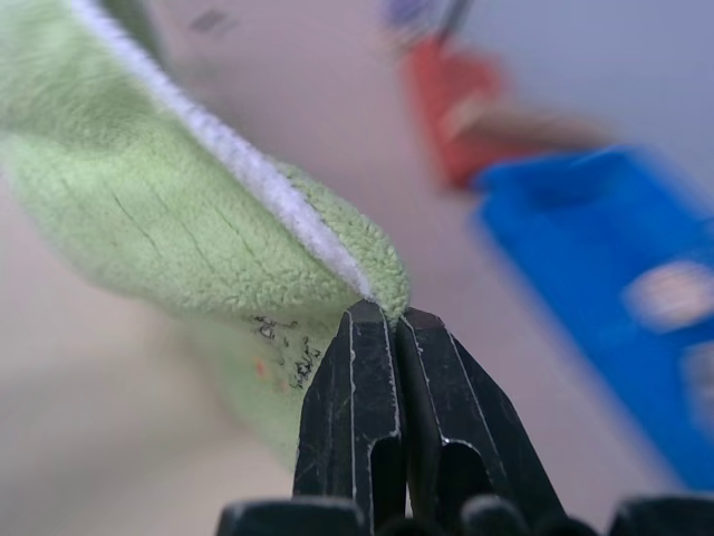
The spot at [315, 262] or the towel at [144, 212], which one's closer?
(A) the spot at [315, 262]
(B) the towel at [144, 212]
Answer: A
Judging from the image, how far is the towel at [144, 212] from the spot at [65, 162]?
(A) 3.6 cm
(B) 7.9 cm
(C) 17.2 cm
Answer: A
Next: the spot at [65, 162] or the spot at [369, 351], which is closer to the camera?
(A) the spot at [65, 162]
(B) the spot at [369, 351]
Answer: B
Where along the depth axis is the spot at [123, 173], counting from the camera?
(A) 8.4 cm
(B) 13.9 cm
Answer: B
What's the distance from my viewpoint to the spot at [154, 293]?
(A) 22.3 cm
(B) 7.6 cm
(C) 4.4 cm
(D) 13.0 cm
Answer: D
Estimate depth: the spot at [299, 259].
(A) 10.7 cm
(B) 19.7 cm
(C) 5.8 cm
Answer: A
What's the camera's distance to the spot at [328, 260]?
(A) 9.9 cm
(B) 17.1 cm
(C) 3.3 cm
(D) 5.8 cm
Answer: A
